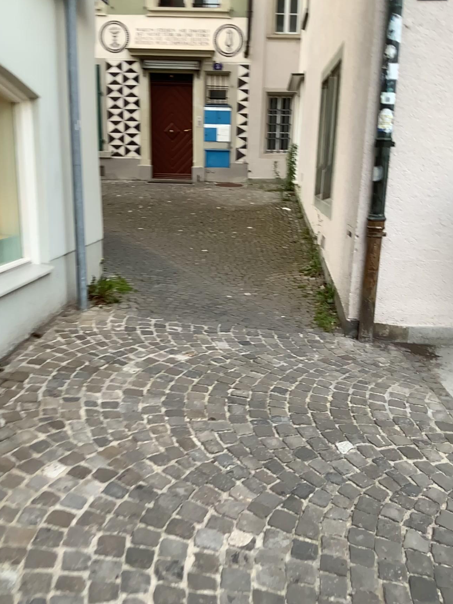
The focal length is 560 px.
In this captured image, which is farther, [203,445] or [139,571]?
[203,445]

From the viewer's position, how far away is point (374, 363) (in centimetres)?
381

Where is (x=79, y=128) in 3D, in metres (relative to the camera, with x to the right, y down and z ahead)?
(-1.19, -1.40, 4.51)

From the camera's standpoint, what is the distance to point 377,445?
9.04 ft

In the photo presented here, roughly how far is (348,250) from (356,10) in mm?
1877

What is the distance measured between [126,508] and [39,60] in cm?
297

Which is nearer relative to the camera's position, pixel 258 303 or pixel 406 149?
pixel 406 149

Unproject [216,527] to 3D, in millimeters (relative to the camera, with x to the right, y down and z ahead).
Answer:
(-38, 856, 2142)

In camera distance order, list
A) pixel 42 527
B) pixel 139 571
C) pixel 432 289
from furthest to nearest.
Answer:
1. pixel 432 289
2. pixel 42 527
3. pixel 139 571

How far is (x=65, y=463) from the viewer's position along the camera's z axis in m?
2.40

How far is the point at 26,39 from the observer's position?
137 inches

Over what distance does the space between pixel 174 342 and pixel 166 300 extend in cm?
93

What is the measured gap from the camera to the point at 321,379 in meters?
3.49

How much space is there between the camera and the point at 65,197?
4288 mm

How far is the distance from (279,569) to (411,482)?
0.81 metres

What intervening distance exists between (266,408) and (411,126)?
2319 mm

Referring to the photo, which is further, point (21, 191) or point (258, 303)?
point (258, 303)

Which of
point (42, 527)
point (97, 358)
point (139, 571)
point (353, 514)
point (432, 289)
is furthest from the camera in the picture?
point (432, 289)

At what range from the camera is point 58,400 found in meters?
2.91

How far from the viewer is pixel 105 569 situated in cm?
188

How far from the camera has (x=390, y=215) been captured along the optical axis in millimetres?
4153

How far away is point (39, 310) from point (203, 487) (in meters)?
2.08

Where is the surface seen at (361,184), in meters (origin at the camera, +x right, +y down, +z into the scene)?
(1.00, -0.87, 4.17)
